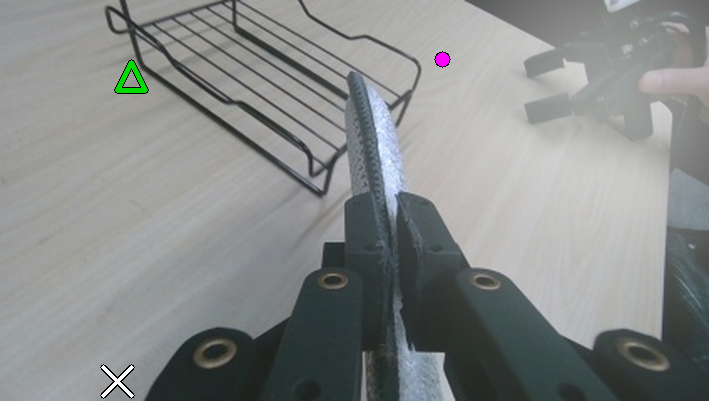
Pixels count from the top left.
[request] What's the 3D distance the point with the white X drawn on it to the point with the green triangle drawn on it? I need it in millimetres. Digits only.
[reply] 233
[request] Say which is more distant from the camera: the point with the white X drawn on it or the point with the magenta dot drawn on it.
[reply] point with the magenta dot drawn on it
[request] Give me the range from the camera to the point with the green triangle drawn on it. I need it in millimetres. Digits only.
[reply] 292
